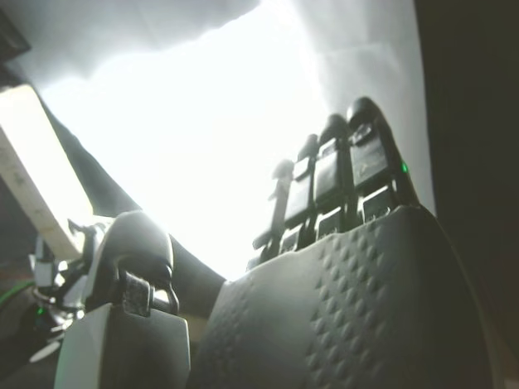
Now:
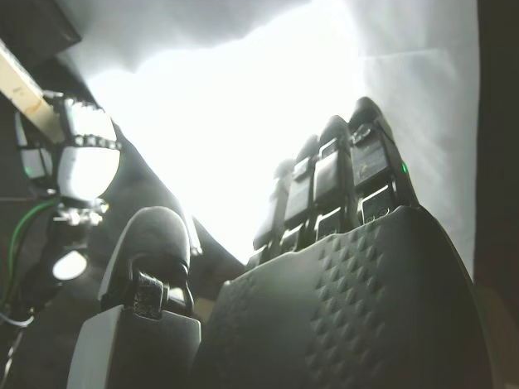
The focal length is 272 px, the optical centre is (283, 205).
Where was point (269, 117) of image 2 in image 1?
[229, 120]
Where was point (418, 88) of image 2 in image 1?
[366, 84]
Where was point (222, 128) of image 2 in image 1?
[184, 134]
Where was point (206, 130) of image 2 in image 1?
[168, 136]
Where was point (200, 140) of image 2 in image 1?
[162, 147]
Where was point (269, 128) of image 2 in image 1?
[230, 131]
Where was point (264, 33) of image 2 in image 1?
[217, 35]
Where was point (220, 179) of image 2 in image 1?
[187, 186]
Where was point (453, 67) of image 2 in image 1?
[396, 61]
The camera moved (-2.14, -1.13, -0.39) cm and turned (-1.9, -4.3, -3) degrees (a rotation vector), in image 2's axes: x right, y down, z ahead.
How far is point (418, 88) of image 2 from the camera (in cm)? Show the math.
Same point in image 1: (366, 84)
Lens distortion: small
Corrected for the turn = (366, 84) rotated by (1.9, 4.3, 3) degrees = (397, 75)
Shift in x = 397 - 418 = -21 px
Pixels from centre = 397 - 283 = 114 px
Depth = (focal length * move right - pixels from centre * move ahead) / shift = (272 * (-2.14) - 114 * (-0.39)) / (-21) = (-582.08 - (-44.46)) / (-21) = -537.62 / (-21) = 25.6 cm
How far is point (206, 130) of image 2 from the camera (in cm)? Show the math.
Same point in image 1: (168, 136)
Lens distortion: small
Corrected for the turn = (168, 136) rotated by (1.9, 4.3, 3) degrees = (194, 123)
Shift in x = 194 - 206 = -12 px
Pixels from centre = 194 - 283 = -89 px
Depth = (focal length * move right - pixels from centre * move ahead) / shift = (272 * (-2.14) - (-89) * (-0.39)) / (-12) = (-582.08 - 34.71) / (-12) = -616.79 / (-12) = 51.4 cm
